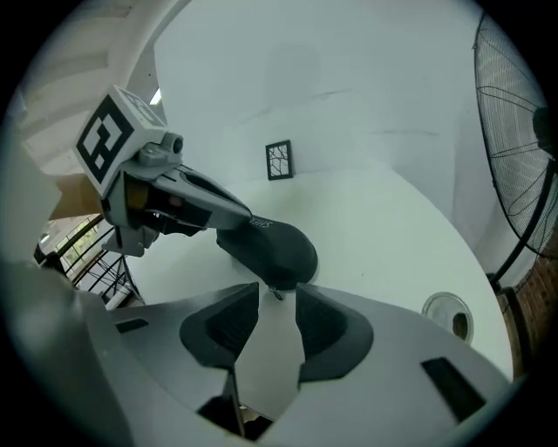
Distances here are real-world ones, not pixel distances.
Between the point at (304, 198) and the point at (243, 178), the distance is 451 millimeters.
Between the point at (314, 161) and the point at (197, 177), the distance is 460 millimeters.
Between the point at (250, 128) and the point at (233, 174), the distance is 261 millimeters.
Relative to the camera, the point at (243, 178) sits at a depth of 665 millimeters.
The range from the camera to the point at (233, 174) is 677 millimeters.
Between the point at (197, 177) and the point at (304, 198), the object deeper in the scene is the point at (304, 198).
